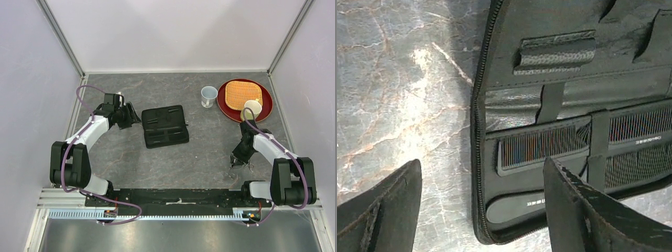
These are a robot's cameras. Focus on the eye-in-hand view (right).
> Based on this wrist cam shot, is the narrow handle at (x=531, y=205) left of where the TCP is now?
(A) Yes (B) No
B
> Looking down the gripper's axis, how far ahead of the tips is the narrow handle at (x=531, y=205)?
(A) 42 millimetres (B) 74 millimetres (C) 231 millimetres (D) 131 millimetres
A
